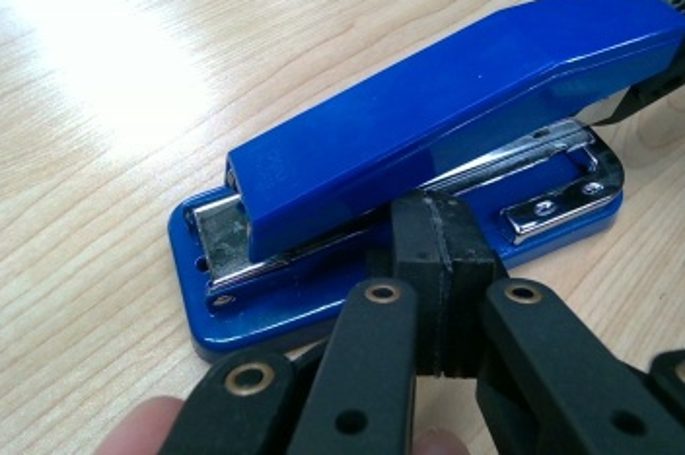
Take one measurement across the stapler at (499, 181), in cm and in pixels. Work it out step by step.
True size ≈ 6.3 cm
Edge pixels: (442, 40), (531, 258)
Size in pixels = √((531 - 442)² + (258 - 40)²) = 235 px
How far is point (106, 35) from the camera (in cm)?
17.5
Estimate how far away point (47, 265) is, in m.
0.12
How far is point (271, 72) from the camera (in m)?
0.17
